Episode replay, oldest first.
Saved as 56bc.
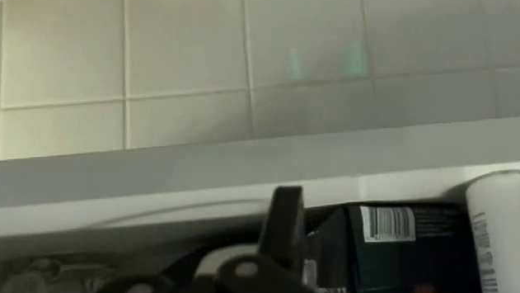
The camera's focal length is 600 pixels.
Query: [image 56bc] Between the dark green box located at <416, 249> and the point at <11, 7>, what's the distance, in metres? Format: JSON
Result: {"result_m": 0.46}
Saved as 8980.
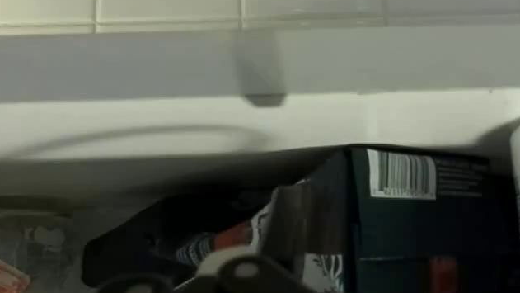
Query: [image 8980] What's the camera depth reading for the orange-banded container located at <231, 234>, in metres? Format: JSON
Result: {"result_m": 0.26}
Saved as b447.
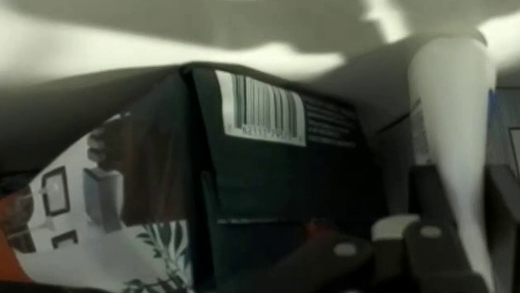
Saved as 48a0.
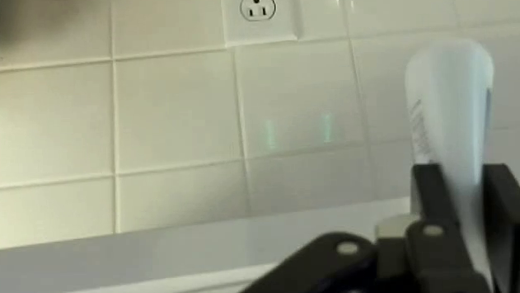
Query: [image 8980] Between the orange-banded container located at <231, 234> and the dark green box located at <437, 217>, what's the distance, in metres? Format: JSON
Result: {"result_m": 0.09}
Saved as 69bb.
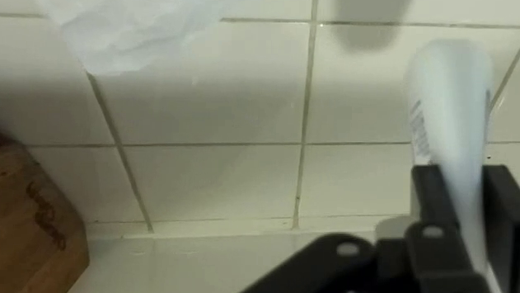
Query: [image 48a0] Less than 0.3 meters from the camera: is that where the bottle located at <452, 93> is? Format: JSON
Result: {"result": true}
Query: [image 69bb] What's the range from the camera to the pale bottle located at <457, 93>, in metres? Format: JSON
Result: {"result_m": 0.17}
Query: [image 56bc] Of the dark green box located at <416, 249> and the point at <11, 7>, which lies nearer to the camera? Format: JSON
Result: {"result": "dark green box located at <416, 249>"}
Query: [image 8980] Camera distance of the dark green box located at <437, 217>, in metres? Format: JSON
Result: {"result_m": 0.25}
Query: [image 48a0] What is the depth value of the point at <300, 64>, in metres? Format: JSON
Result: {"result_m": 0.57}
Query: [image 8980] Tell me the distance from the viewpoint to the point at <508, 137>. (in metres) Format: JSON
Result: {"result_m": 0.23}
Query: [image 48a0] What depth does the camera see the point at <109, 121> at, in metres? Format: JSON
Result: {"result_m": 0.57}
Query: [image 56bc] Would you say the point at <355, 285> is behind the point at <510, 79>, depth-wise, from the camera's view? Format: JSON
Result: {"result": false}
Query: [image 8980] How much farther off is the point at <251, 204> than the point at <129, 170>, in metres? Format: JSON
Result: {"result_m": 0.06}
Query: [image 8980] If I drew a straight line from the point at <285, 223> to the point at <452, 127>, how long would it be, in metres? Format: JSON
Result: {"result_m": 0.10}
